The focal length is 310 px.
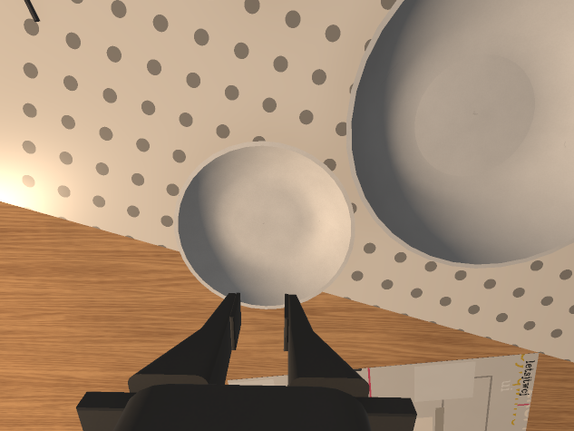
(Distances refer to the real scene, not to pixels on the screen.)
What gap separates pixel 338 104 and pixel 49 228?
0.252 meters

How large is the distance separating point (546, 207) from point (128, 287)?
333 mm

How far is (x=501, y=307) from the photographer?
10.67 inches

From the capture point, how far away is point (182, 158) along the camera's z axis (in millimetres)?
233

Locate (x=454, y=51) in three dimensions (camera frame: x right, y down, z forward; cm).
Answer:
(10.8, -10.6, 20.0)

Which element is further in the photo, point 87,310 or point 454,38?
point 87,310

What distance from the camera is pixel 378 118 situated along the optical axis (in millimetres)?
204

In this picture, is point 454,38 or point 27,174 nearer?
point 454,38

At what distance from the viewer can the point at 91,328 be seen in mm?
293

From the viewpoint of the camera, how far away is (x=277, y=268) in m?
0.256

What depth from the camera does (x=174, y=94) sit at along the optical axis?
0.714 ft

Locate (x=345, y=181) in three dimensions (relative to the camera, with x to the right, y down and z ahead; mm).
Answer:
(45, -25, 236)

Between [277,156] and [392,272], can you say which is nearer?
[277,156]

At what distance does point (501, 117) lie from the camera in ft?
0.701

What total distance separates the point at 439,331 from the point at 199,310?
21.9 centimetres

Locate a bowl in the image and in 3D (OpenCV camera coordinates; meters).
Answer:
(470,128), at (0.128, -0.061, 0.217)

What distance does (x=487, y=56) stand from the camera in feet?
0.660

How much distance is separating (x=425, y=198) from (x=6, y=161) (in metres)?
0.316
